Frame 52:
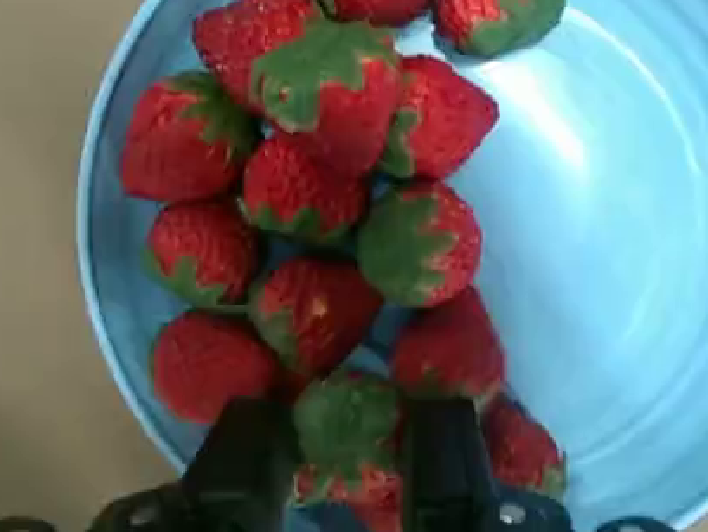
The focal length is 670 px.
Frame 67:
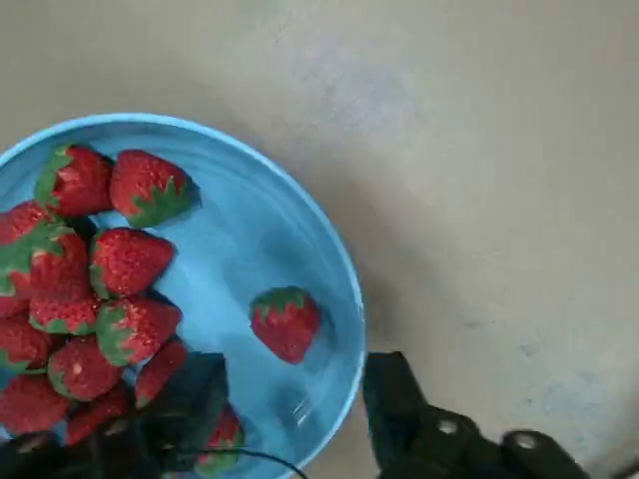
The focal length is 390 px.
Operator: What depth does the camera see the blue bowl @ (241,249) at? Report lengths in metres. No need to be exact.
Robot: Depth: 0.19 meters.
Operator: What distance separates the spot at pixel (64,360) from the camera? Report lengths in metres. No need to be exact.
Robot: The camera is 0.18 meters from the spot at pixel (64,360).
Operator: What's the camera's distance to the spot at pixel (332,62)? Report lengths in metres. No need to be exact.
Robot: It's roughly 0.17 meters from the lens.
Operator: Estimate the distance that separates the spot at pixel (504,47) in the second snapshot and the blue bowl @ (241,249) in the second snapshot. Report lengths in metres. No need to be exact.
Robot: ~0.15 meters
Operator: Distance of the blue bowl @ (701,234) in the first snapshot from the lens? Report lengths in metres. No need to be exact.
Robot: That's 0.18 meters.
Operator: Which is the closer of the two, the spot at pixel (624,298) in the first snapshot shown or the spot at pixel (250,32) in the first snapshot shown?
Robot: The spot at pixel (250,32) in the first snapshot shown is closest.
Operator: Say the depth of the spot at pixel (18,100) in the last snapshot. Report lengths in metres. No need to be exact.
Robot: Its depth is about 0.18 meters.
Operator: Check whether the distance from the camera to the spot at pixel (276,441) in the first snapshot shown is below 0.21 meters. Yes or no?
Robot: Yes.
